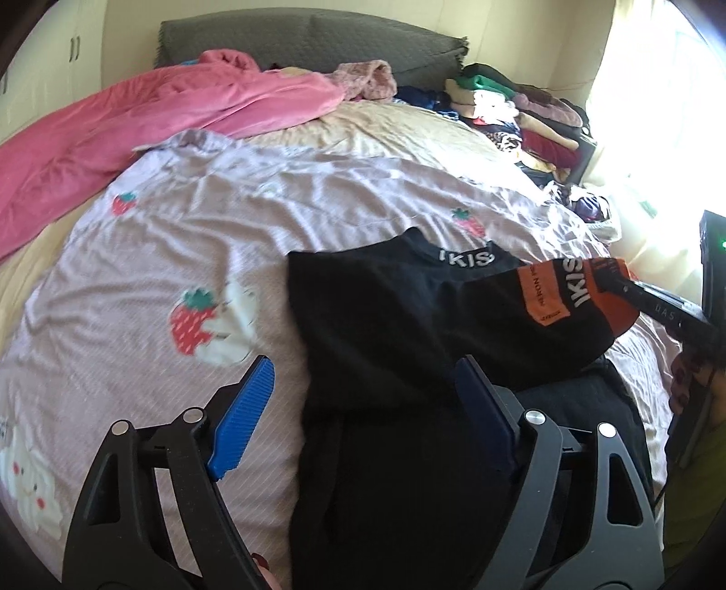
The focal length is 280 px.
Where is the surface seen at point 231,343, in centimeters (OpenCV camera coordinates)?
(-10.9, 4.5, 21.1)

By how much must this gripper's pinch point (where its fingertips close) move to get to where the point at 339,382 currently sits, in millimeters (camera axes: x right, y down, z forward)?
(-17, 32, 62)

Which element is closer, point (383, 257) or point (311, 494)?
point (311, 494)

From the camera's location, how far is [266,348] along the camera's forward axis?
0.709 ft

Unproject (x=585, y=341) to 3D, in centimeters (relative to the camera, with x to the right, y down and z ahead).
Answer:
(21.1, 5.0, 19.9)

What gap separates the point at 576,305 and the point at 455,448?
17.4cm

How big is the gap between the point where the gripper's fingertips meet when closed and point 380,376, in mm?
70

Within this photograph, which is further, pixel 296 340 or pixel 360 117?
pixel 360 117

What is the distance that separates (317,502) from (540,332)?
9.11 inches

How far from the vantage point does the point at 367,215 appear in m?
0.37

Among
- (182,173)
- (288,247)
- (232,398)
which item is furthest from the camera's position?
(182,173)

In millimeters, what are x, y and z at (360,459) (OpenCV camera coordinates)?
(-2, 113, 162)

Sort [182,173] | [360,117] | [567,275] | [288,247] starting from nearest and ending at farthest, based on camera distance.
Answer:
[567,275] → [288,247] → [182,173] → [360,117]

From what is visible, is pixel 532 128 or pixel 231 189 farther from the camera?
pixel 532 128

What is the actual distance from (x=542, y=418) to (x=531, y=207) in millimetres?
656

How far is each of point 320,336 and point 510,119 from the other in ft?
5.71

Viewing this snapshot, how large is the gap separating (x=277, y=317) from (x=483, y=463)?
0.21 metres

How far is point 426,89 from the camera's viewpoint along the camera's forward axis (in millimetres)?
1515

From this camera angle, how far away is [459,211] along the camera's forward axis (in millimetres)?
442

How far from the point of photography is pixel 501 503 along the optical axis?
14.5 cm

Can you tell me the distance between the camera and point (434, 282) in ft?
0.91

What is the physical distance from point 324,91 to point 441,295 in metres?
0.91

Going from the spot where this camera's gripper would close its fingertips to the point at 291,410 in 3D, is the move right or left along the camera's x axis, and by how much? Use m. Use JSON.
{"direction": "left", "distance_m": 0.051}

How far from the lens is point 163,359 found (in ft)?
0.61

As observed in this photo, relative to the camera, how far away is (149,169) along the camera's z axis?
39.3 cm

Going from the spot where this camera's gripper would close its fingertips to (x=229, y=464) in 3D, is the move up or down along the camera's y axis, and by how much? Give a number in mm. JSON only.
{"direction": "down", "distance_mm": 17}

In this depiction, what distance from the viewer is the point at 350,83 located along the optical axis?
1.15 metres
